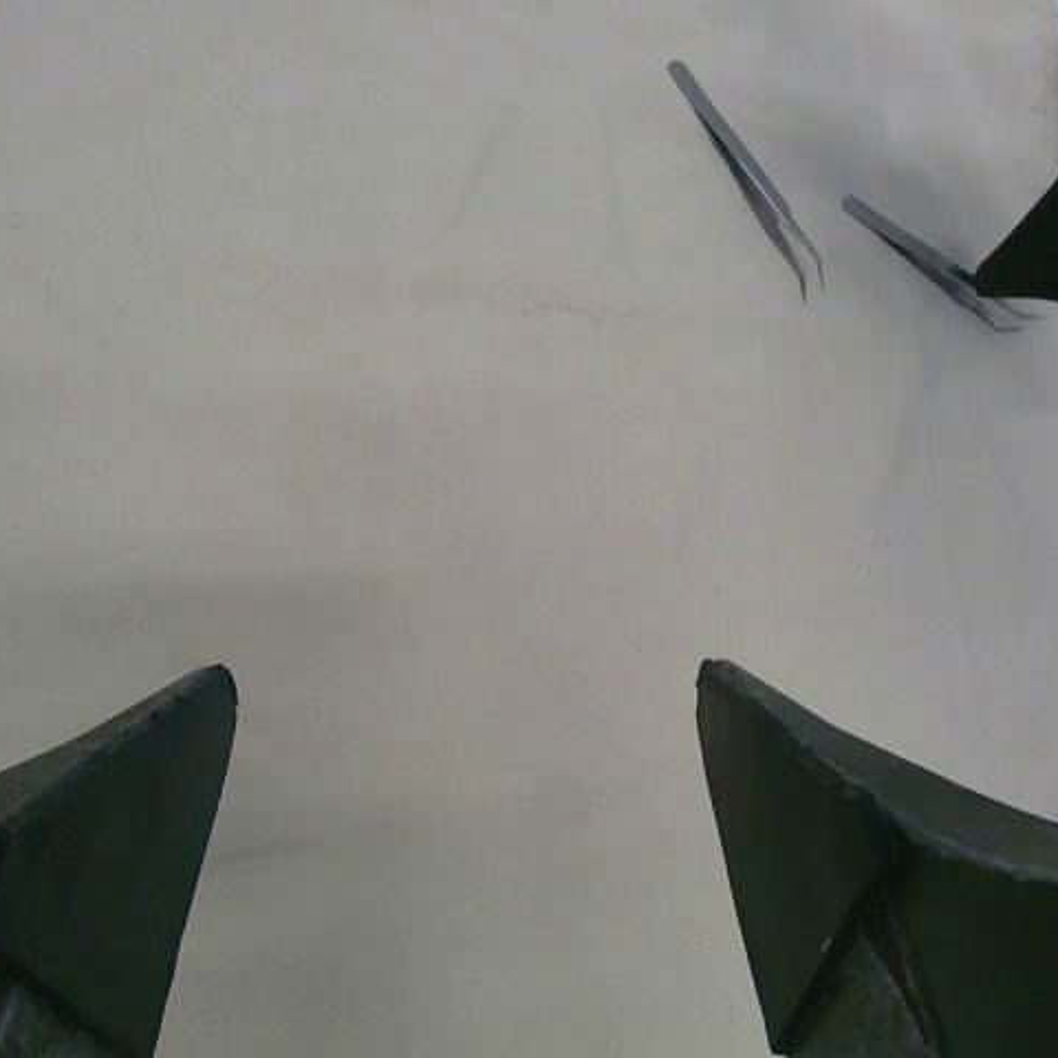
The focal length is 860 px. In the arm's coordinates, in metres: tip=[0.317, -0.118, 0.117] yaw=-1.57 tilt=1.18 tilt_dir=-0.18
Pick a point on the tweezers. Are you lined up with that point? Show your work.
Tweezers: pixel (957, 285)
Going straight down, the gripper lands at: (336, 726)
Gap right in the picture ≈ 0.288 m
Gap up in the picture ≈ 0.217 m
Picture right, in the arm's axes = (cos(yaw), sin(yaw)) = (cos(-1.57), sin(-1.57)) = (0.001, -1.000)
Picture up, in the arm's axes = (-sin(yaw), cos(yaw)) = (1.000, 0.001)
Move = gap right * picture right + gap up * picture up = 0.288 * (0.001, -1.000) + 0.217 * (1.000, 0.001) = (0.217, -0.288) m
New position = tip + move = (0.317, -0.118) + (0.217, -0.288) = (0.534, -0.406) m
Distance to move = sqrt(0.217^2 + (-0.288)^2) = 0.361 m
Lined up (within 0.02 m)? 0.361 >= 0.02, so no
